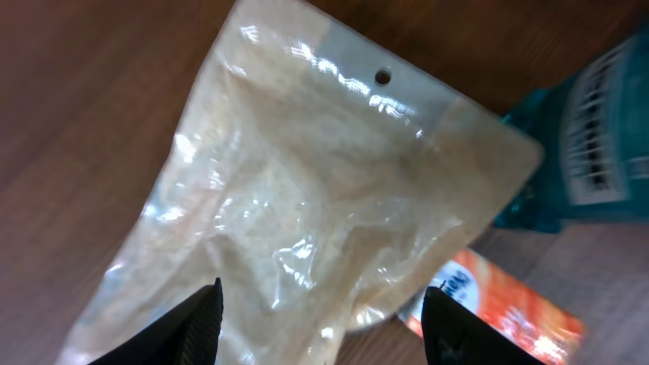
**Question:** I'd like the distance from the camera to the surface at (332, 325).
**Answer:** 17.6 centimetres

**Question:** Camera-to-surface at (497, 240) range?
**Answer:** 19.0 centimetres

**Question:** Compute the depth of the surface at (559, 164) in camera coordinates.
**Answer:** 13.1 centimetres

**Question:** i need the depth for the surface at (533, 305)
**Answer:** 16.0 centimetres

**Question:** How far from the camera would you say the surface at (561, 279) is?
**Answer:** 18.4 centimetres

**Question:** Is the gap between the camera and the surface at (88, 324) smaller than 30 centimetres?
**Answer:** Yes

